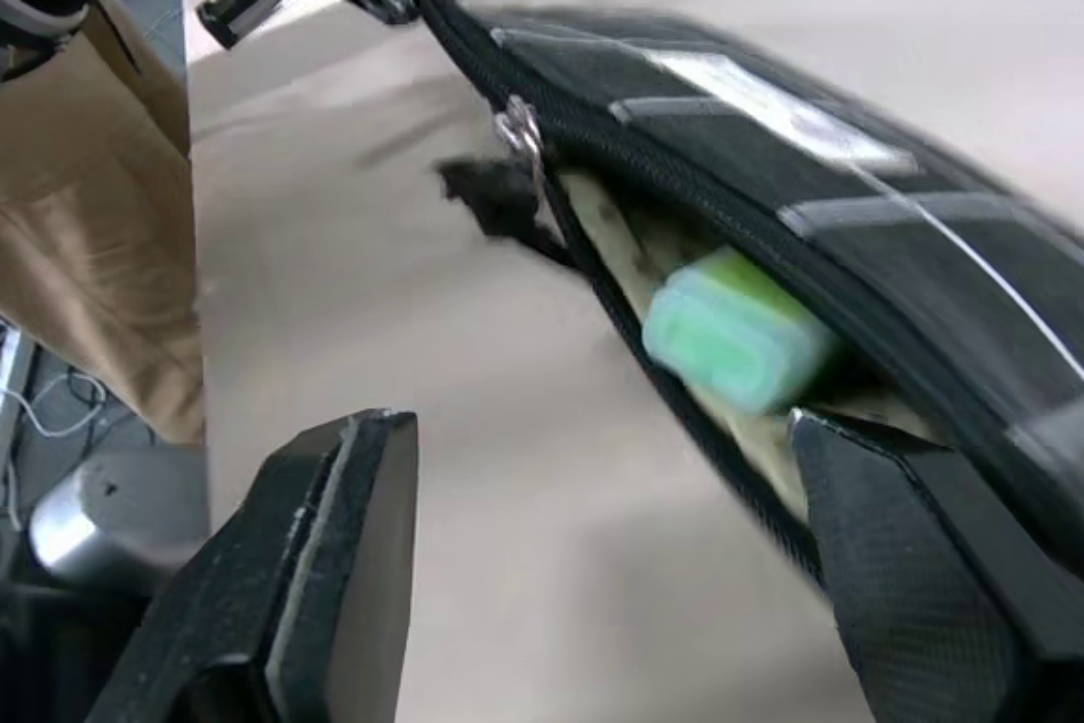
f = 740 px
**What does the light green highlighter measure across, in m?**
0.025

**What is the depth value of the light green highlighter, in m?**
0.106

